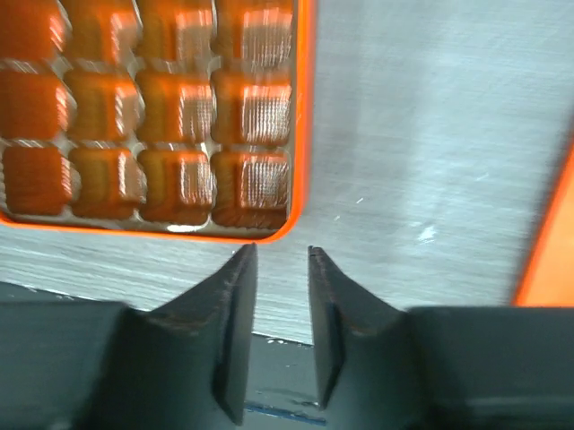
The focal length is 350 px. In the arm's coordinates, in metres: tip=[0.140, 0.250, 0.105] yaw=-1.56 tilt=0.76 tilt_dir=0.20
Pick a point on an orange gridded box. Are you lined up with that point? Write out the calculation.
Orange gridded box: pixel (156, 116)
Going straight down, the gripper lands at: (305, 225)
Gap right in the image ≈ -0.099 m
Gap up in the image ≈ 0.071 m
Image right, in the arm's axes = (cos(yaw), sin(yaw)) = (cos(-1.56), sin(-1.56)) = (0.011, -1.000)
Image up, in the arm's axes = (-sin(yaw), cos(yaw)) = (1.000, 0.011)
Move = gap right × image right + gap up × image up = -0.099 × (0.011, -1.000) + 0.071 × (1.000, 0.011) = (0.070, 0.100) m
New position = tip + move = (0.140, 0.250) + (0.070, 0.100) = (0.210, 0.350) m
Distance to move = √(0.070² + 0.100²) = 0.122 m
Lined up (within 0.02 m)? 0.122 ≥ 0.02, so no
